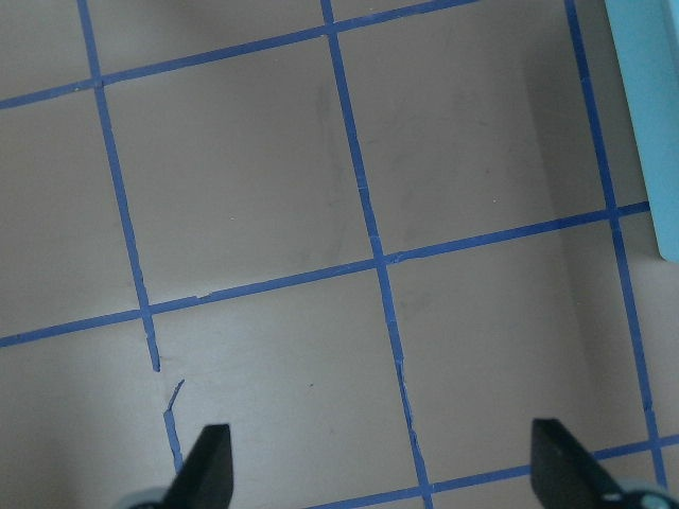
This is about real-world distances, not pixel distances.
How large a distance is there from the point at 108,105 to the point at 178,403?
316 mm

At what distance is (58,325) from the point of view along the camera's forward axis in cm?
51.1

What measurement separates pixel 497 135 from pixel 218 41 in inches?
11.72

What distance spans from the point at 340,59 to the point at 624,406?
1.502 feet

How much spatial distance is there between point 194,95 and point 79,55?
0.417 ft

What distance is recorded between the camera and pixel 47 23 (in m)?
0.50

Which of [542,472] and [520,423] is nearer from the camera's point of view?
[542,472]

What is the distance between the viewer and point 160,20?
497mm

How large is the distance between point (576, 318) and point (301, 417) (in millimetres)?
299

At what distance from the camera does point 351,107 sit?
1.629ft

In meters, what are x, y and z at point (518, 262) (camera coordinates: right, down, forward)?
(0.175, 0.012, 0.498)

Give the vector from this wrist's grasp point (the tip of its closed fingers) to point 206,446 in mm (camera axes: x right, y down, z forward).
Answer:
(-47, -9, -31)

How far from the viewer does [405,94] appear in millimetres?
495

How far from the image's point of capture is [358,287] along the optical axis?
1.650ft

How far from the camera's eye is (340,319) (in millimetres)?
505

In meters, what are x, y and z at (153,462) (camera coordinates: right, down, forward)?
(-0.202, 0.223, 0.514)

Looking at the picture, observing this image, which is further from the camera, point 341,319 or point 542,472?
point 341,319

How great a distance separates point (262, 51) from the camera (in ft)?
1.63

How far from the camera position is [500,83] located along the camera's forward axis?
492 mm

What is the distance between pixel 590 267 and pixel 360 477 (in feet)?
1.05

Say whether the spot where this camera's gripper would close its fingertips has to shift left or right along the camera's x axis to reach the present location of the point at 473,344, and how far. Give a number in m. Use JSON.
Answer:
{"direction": "right", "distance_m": 0.120}

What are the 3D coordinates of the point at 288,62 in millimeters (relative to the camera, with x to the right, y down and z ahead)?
(-58, -191, 496)

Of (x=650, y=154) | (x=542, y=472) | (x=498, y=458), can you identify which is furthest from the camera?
(x=498, y=458)

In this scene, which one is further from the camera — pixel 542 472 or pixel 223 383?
pixel 223 383

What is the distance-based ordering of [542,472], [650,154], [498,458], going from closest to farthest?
1. [542,472]
2. [650,154]
3. [498,458]

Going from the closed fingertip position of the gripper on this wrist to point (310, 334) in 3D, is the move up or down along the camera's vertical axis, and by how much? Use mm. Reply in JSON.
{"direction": "down", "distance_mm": 26}

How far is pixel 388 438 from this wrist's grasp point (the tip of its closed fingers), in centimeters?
37.4
